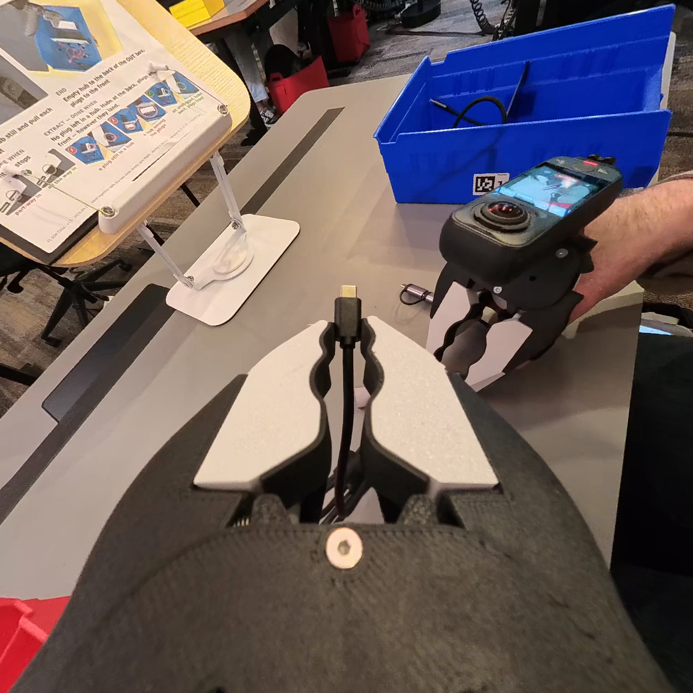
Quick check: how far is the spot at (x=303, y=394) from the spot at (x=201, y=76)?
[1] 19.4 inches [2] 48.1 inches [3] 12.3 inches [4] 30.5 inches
[1] 19.4 inches
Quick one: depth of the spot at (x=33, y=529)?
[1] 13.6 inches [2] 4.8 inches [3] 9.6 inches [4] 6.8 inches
[1] 13.6 inches
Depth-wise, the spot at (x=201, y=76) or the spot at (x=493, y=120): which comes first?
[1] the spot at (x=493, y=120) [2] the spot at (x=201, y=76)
[2] the spot at (x=201, y=76)
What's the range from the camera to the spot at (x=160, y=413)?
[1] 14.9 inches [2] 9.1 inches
[1] 14.9 inches
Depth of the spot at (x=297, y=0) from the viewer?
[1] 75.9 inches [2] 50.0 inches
[1] 75.9 inches
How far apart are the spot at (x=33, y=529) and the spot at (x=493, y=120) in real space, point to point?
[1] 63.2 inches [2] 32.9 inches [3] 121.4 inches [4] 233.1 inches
[2] 32.9 inches
